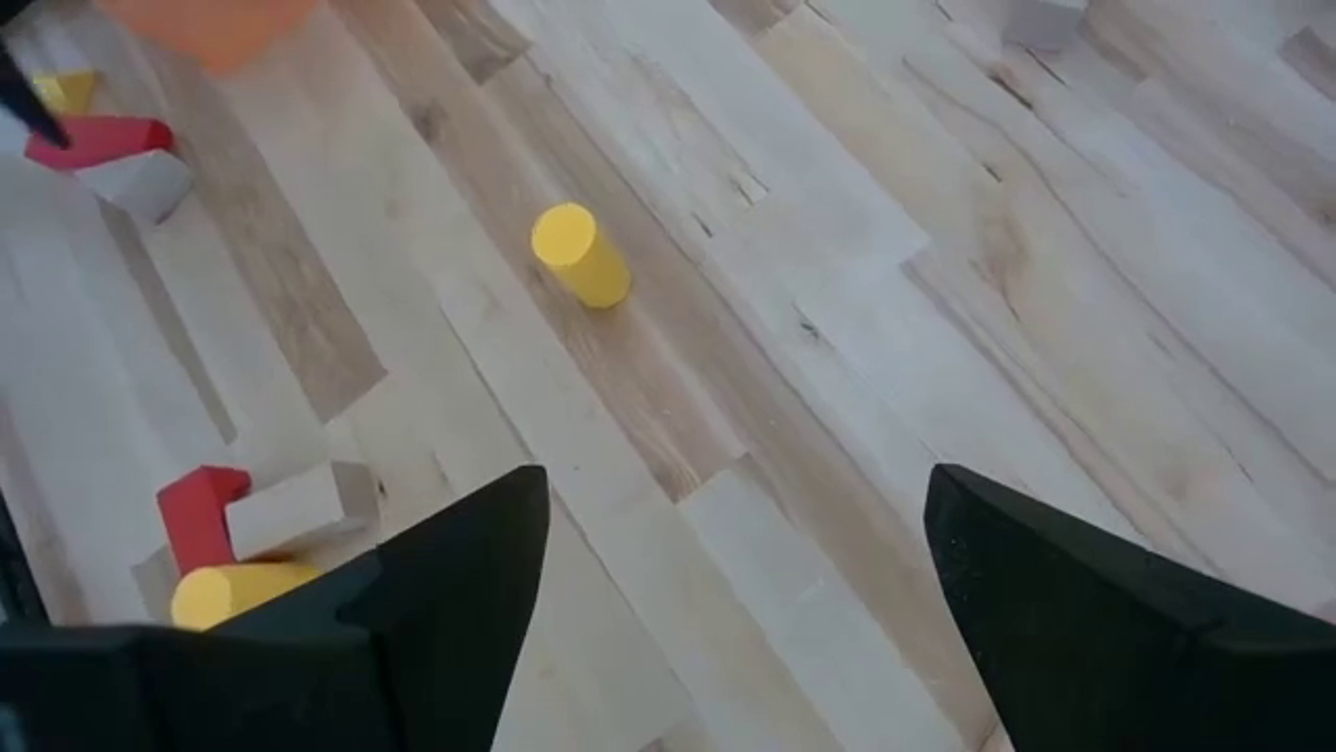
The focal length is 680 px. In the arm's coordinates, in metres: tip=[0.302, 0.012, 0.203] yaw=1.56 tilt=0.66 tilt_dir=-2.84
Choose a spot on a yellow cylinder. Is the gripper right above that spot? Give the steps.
Yellow cylinder: pixel (573, 249)
Spot straight below the gripper: (803, 541)
Error right in the image ≈ -0.089 m
Error up in the image ≈ 0.120 m
Image right, in the arm's axes = (cos(yaw), sin(yaw)) = (cos(1.56), sin(1.56)) = (0.011, 1.000)
Image up, in the arm's axes = (-sin(yaw), cos(yaw)) = (-1.000, 0.011)
Move = error right * image right + error up * image up = -0.089 * (0.011, 1.000) + 0.120 * (-1.000, 0.011) = (-0.121, -0.088) m
New position = tip + move = (0.302, 0.012) + (-0.121, -0.088) = (0.181, -0.076) m
Length of the move = sqrt((-0.121)^2 + (-0.088)^2) = 0.150 m
Lined up (within 0.02 m)? 0.150 >= 0.02, so no
